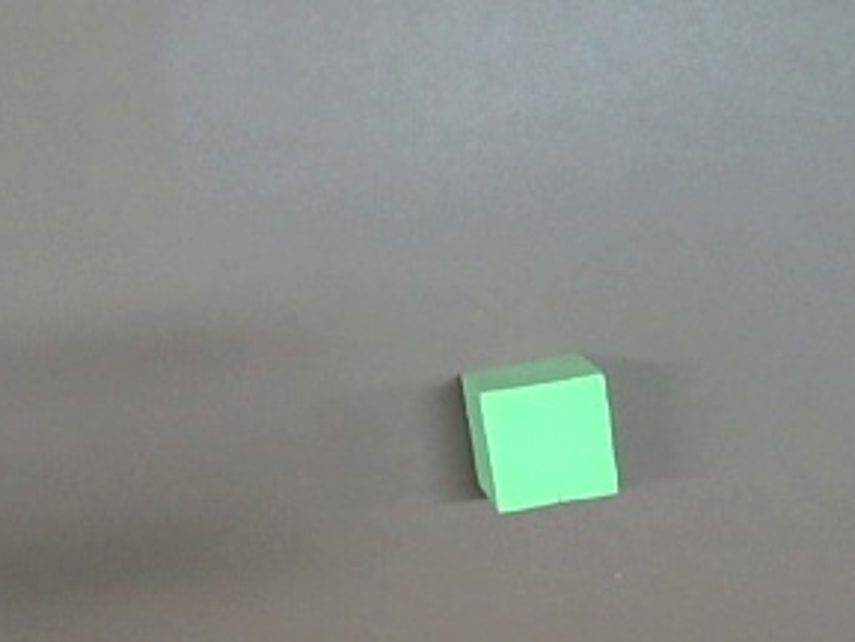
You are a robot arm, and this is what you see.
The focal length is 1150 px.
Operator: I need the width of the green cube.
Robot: 6.4 cm
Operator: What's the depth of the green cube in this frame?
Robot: 53.6 cm
